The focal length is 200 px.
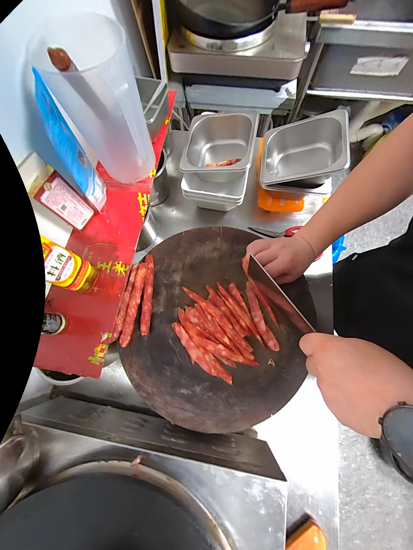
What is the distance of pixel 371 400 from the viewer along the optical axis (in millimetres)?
189

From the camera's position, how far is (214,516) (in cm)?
27.0

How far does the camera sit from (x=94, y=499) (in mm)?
250

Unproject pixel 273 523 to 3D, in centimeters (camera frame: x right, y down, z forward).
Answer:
(8.9, 33.2, 26.6)

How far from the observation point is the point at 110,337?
0.363 m

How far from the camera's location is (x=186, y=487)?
0.910 ft

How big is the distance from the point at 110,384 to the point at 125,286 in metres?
0.247

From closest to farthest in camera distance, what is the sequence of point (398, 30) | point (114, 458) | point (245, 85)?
point (114, 458) < point (245, 85) < point (398, 30)

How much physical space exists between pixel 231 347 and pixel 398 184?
0.365m

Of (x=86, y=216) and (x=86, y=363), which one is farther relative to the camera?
(x=86, y=216)

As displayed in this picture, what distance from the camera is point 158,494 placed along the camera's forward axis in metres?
0.251

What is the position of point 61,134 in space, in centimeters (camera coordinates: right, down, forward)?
(-23.1, -22.3, 31.6)

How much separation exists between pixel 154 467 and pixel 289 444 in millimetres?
600

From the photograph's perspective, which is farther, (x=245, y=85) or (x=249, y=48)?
(x=245, y=85)

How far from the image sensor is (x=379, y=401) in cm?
18.5

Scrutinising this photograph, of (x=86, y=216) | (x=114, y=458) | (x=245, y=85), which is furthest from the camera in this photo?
(x=245, y=85)

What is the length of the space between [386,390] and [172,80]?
98.8 centimetres

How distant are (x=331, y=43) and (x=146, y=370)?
4.678 ft

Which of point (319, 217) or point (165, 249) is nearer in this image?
point (319, 217)

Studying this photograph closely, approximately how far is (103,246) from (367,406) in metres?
0.473

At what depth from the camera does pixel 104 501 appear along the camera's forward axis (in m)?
0.251

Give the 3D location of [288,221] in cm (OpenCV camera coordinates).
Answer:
(22.4, -14.5, 54.0)

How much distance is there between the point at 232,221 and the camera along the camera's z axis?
53.5 cm
